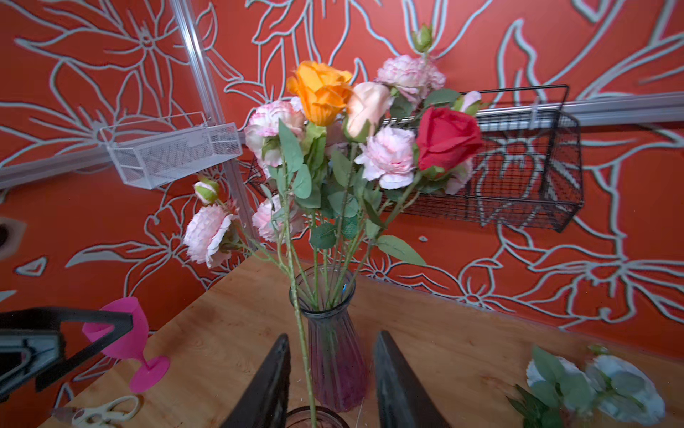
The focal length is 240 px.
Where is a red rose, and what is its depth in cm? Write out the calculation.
Pixel: (450, 136)
Endpoints: (417, 138), (481, 139)
Apparent span = sqrt((481 - 417)^2 + (139 - 138)^2) = 64 px
Actual span ≈ 5.2 cm
Distance from the camera = focal length * actual span / apparent span = 240 * 5.2 / 64 = 19.5 cm
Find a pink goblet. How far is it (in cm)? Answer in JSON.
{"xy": [127, 348], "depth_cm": 45.9}
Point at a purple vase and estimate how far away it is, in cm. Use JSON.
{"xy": [338, 366], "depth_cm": 36.7}
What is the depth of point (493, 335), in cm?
48.3
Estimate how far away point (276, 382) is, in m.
0.071
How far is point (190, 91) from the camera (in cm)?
70.1
